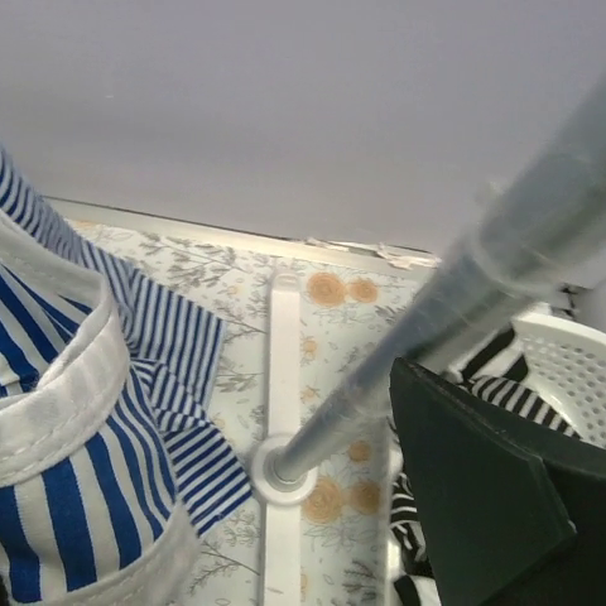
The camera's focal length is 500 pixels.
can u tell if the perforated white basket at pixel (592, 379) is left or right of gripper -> Right.
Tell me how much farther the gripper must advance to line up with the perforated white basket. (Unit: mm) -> 160 mm.
